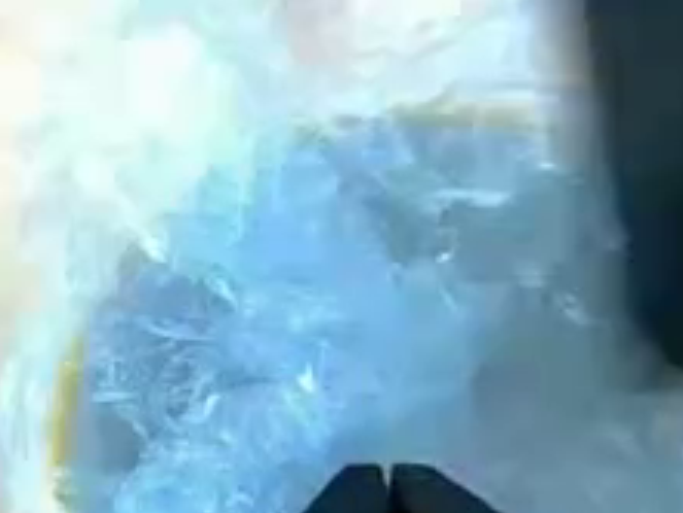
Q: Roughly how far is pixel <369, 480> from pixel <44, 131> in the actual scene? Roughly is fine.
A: Estimated: 180 mm.
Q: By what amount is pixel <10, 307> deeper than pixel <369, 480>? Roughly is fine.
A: My estimate is 129 mm.
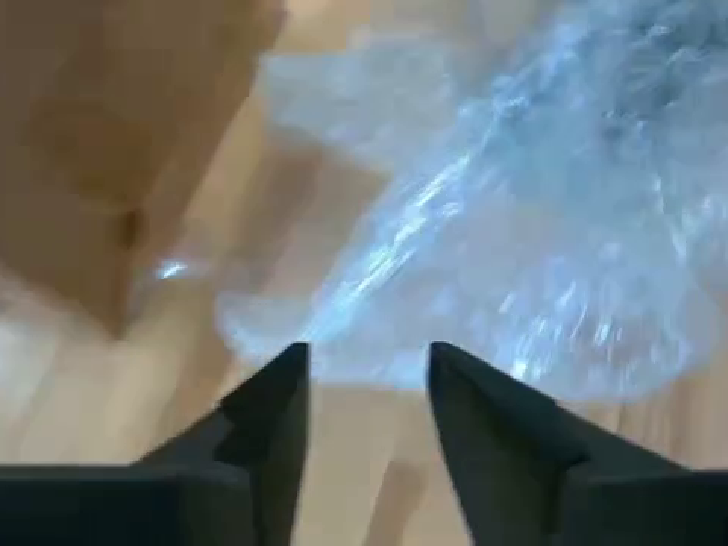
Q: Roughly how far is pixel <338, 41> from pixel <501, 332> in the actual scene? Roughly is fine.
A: Estimated: 225 mm.
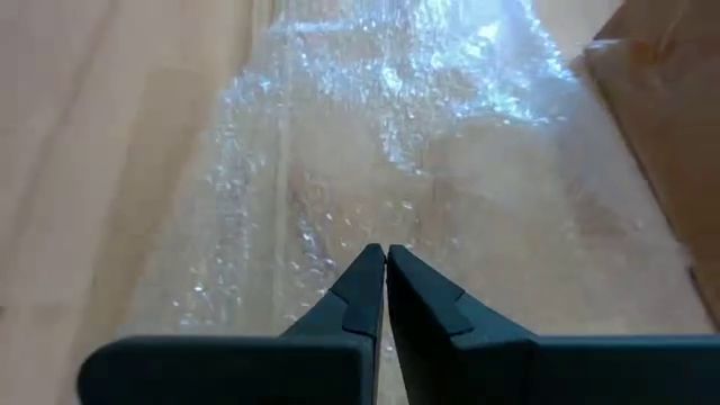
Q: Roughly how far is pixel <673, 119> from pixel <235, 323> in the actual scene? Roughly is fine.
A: Estimated: 292 mm.
